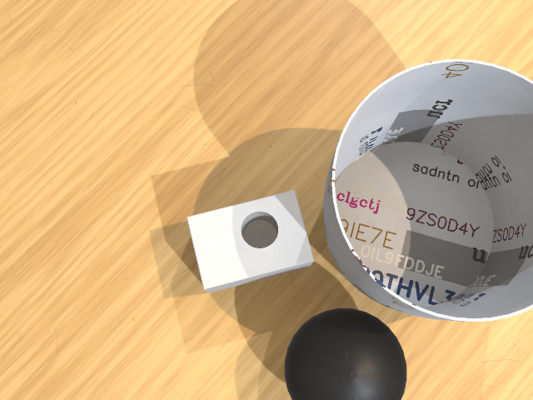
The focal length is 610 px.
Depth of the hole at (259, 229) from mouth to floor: 3.0 cm
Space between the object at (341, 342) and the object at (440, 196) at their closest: 0.8 cm
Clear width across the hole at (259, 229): 2.1 cm
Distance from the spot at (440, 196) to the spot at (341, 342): 12.7 cm
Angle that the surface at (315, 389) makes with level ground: 37°
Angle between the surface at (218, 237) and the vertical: 90°
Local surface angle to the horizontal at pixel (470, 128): 85°
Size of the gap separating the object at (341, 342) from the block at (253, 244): 2.8 cm
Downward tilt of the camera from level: 79°
